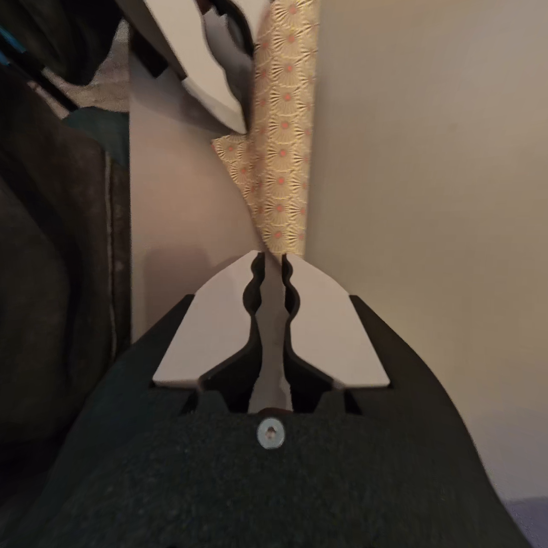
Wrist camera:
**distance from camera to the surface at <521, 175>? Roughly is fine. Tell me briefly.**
Estimated at 7 inches.

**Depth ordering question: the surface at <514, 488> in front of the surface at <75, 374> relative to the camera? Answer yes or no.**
Yes

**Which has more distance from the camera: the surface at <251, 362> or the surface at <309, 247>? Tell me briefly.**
My answer is the surface at <309, 247>.

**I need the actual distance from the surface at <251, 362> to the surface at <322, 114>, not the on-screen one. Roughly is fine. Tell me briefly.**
Close to 9 inches.

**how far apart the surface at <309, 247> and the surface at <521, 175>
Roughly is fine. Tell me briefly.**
7 inches

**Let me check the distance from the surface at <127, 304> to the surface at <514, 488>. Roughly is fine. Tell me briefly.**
Straight line: 13 inches.

